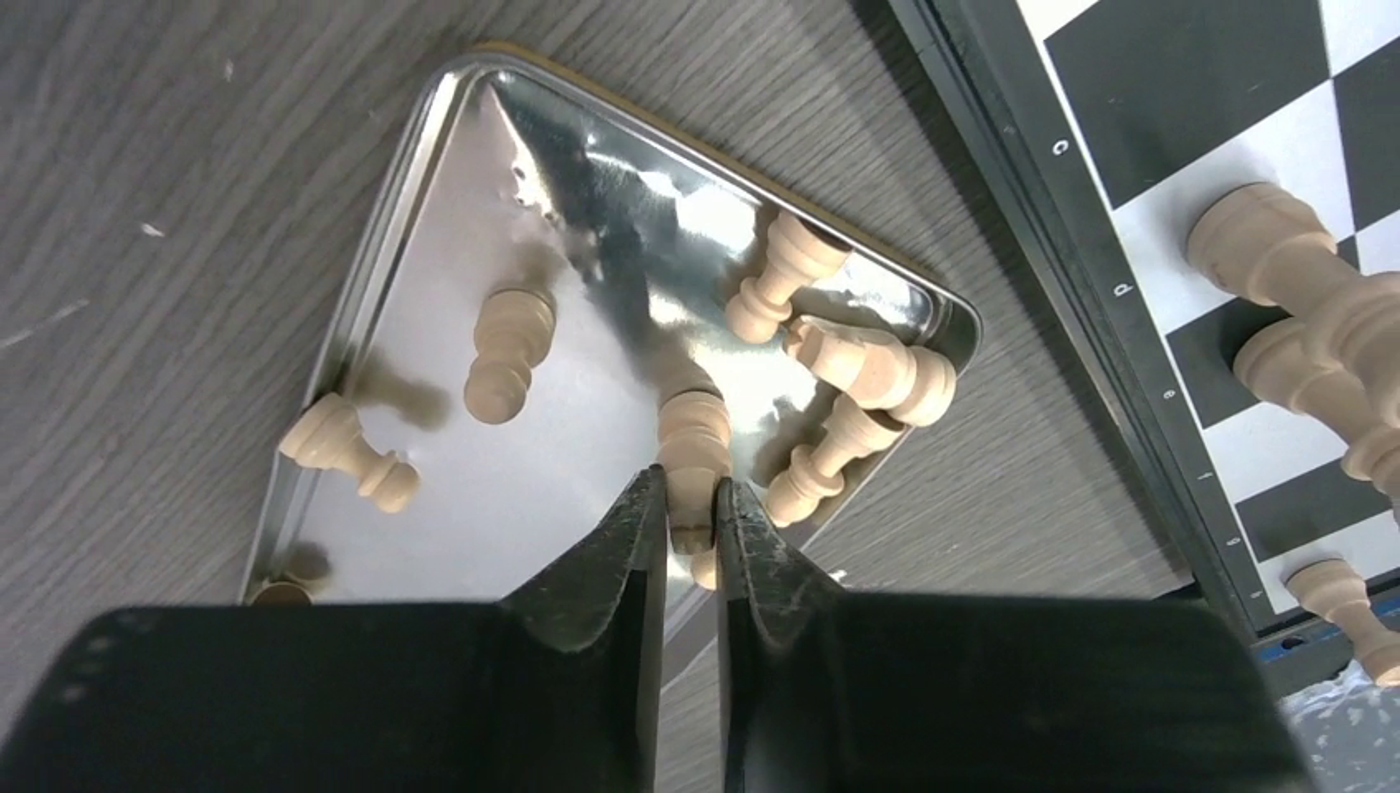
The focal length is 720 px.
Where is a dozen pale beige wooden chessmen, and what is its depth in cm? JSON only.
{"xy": [322, 445], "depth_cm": 14.8}
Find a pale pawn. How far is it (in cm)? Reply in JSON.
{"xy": [809, 255], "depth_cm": 13.6}
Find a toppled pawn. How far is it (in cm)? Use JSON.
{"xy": [862, 433], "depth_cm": 16.1}
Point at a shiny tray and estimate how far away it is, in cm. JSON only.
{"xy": [552, 194], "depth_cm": 13.3}
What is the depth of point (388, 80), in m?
0.12
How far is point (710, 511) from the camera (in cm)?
13.8
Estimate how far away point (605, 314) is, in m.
0.15
